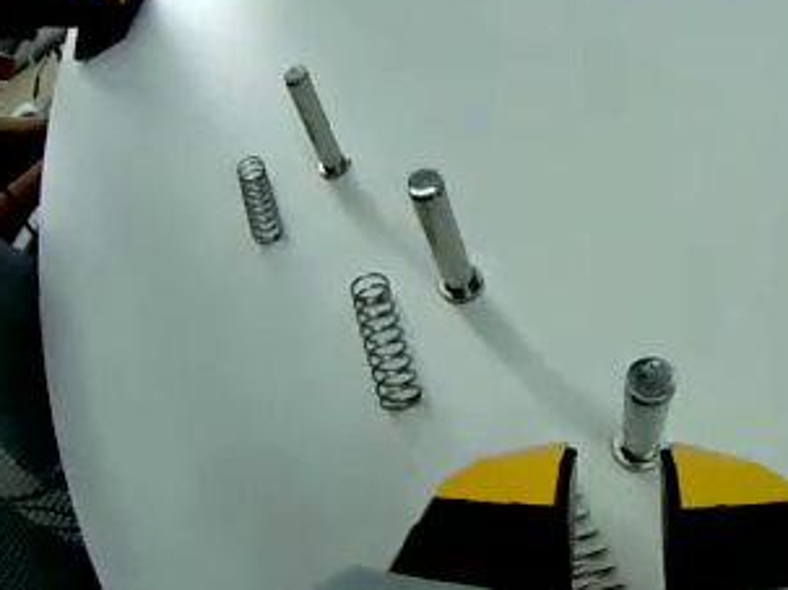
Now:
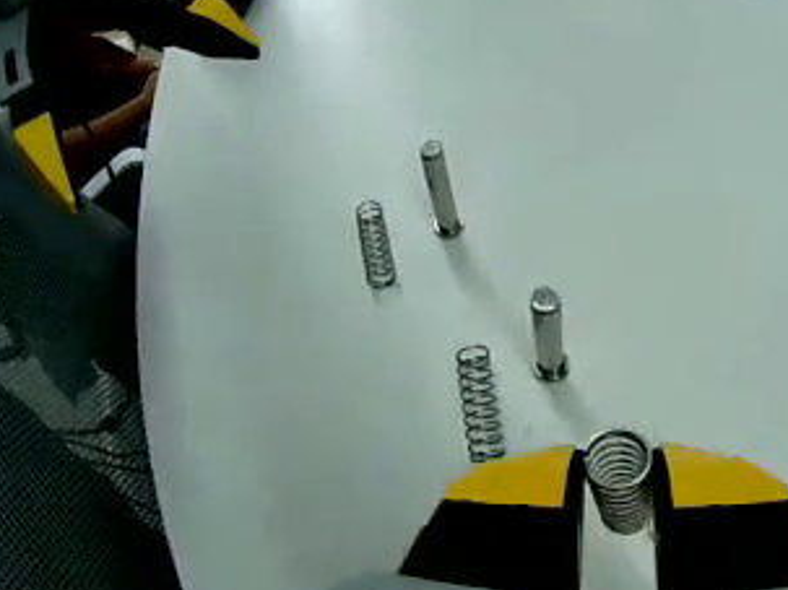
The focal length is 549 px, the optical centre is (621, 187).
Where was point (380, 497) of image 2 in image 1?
[295, 472]
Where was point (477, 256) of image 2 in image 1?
[367, 189]
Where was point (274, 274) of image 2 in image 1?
[167, 258]
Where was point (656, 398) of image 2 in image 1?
[587, 297]
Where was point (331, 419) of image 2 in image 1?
[234, 395]
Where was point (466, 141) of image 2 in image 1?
[349, 86]
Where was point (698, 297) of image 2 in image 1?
[615, 183]
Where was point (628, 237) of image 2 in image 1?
[528, 139]
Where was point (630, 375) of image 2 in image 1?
[552, 277]
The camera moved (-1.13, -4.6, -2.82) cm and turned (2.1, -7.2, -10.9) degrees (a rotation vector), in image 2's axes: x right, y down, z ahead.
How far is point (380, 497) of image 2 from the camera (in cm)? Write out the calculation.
Match in image 1: (295, 472)
Lens distortion: too large to triangulate
Depth by eye: about 18.8 cm
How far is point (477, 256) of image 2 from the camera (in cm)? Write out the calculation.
Match in image 1: (367, 189)
Lens distortion: too large to triangulate
Depth by eye: about 28.3 cm
